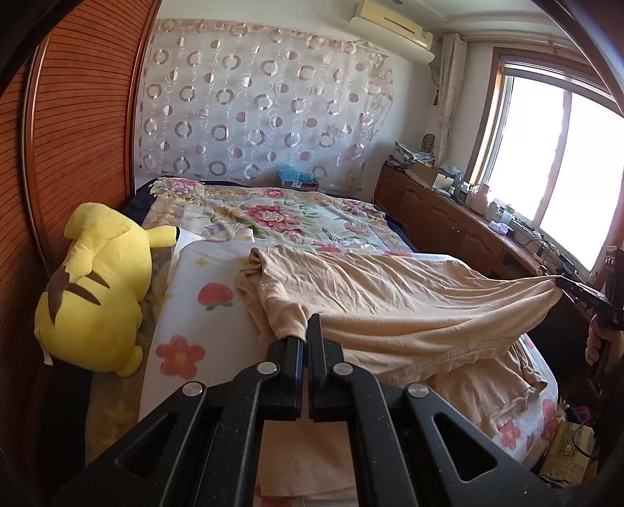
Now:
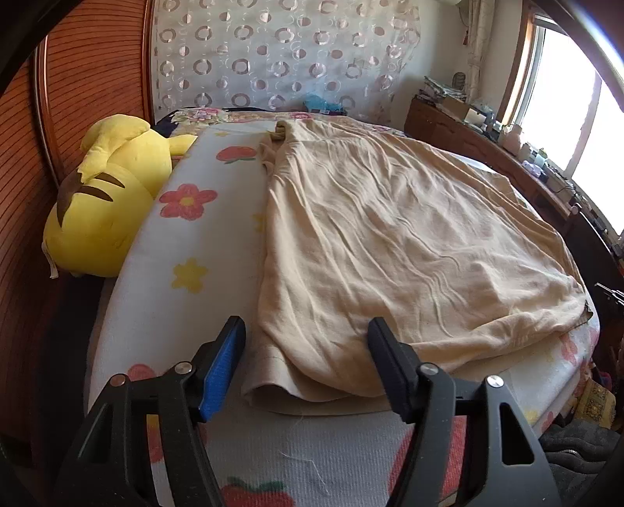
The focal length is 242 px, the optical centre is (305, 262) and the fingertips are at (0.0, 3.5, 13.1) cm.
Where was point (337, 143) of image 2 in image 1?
[306, 279]
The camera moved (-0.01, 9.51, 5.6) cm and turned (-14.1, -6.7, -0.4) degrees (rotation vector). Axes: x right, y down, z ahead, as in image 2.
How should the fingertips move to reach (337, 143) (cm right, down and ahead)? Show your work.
Match in image 1: (306, 279)
Lens distortion: too large to triangulate
Estimated depth ≈ 26.2 cm
Right of the camera ≈ 3.8 cm
Down from the camera ≈ -14.2 cm
Offset = (right, down, depth) − fingertips = (3.8, -14.2, 26.2) − (0.0, 3.5, 13.1) = (3.8, -17.7, 13.1) cm
If I closed now, would that point be between the fingertips? no
